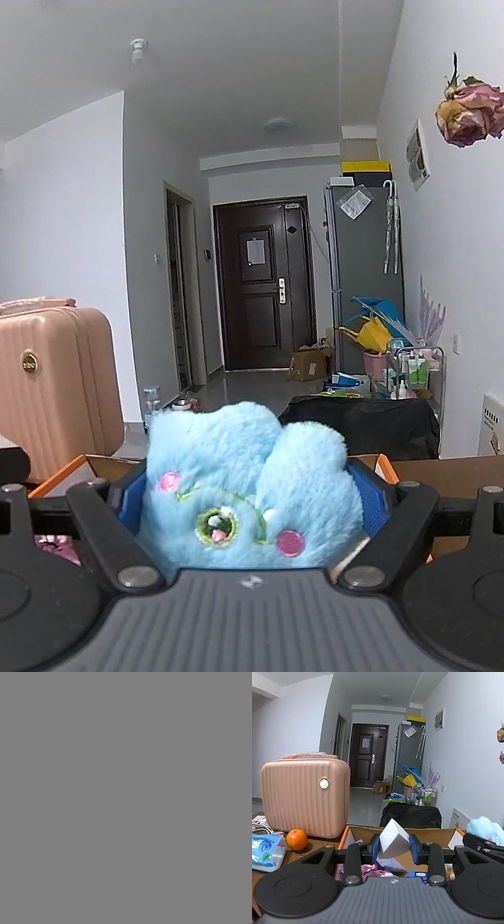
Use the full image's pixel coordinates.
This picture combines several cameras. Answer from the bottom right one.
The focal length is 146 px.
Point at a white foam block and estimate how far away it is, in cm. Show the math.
Position in the image: (394, 839)
Edges: (379, 838), (409, 841)
Size in the image = sqrt((409 - 379)^2 + (841 - 838)^2) = 30 px
True size: about 2.8 cm
Depth = focal length * true size / size in the image = 146 * 2.8 / 30 = 13.6 cm
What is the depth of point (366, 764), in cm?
449.2
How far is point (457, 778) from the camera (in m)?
1.441
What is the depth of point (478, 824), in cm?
16.2
